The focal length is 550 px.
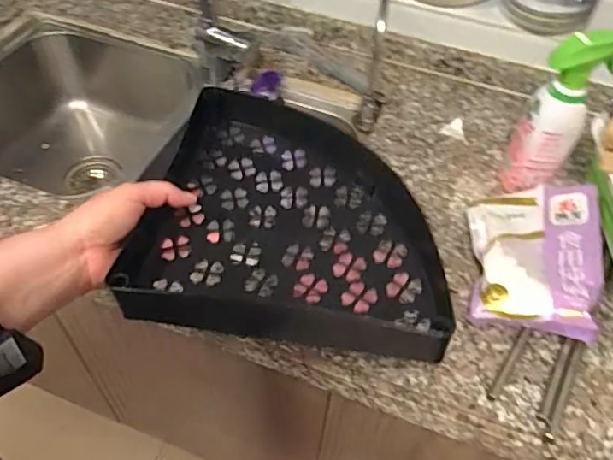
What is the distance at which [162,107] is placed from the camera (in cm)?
109.2

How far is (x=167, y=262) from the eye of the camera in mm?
475

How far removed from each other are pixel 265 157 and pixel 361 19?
1.639 ft

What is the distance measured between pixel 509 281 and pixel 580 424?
0.165 meters

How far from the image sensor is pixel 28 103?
111.5 centimetres

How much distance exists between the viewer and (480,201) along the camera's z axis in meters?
0.743

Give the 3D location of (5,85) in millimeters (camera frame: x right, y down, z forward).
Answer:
(-603, -290, 1097)

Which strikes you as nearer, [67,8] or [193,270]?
[193,270]

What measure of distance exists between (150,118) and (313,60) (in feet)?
1.232

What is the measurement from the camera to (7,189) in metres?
0.747

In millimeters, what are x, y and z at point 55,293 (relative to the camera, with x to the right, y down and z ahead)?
(-189, 48, 414)

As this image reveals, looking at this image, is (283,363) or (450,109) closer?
(283,363)

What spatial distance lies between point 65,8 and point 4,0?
116 millimetres

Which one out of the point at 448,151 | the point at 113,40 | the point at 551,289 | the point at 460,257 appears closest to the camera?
the point at 551,289

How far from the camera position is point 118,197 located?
0.434 meters

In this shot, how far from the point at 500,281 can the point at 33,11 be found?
3.236 feet

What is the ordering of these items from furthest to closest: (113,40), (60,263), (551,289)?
(113,40) > (551,289) > (60,263)

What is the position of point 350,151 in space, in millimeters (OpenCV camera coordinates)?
(45, -78, 549)

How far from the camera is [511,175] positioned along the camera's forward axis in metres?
0.747

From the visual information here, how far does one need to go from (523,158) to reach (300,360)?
1.309 ft

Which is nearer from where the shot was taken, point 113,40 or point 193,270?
point 193,270

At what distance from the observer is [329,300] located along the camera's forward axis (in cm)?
44.9

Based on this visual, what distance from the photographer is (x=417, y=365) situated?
0.603 meters
